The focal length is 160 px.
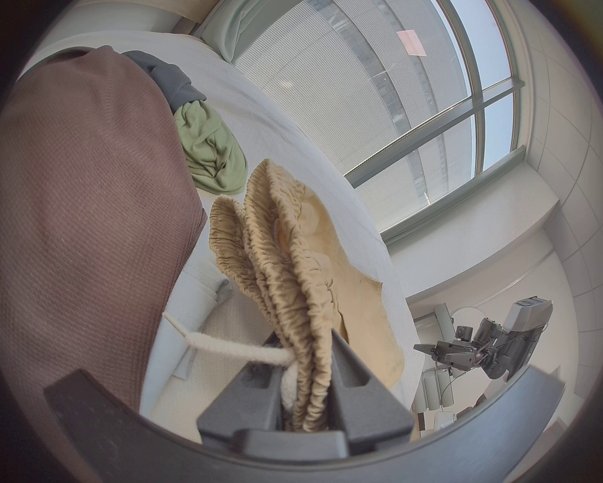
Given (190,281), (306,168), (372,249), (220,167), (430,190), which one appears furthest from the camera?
(430,190)

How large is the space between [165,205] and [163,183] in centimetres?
1.8

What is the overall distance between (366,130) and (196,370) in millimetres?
1563

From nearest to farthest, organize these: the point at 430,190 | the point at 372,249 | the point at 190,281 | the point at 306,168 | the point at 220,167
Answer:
the point at 190,281
the point at 220,167
the point at 306,168
the point at 372,249
the point at 430,190

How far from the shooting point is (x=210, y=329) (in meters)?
0.106

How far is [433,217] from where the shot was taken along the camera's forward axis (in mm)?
1661

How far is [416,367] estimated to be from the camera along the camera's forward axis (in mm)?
532

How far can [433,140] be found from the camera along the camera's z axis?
1085 mm

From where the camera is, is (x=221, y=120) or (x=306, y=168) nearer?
(x=221, y=120)

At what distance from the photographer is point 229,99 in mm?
280

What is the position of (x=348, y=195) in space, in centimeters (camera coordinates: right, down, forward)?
(28.1, -27.7, 92.7)

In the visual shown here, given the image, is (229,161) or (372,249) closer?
(229,161)

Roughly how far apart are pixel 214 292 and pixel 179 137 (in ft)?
0.479

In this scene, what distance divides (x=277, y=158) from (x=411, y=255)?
209.5cm

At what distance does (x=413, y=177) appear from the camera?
56.01 inches

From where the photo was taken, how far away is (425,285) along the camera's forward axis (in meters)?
1.614

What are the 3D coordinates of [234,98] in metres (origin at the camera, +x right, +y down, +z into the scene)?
(-0.164, -0.351, 0.300)

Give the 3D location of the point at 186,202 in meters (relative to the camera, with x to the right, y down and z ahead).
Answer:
(-0.094, -0.032, 0.113)

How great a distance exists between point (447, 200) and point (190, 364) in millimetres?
2381

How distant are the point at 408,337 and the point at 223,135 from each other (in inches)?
36.76

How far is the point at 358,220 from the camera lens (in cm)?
76.6

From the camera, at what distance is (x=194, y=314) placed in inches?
3.69
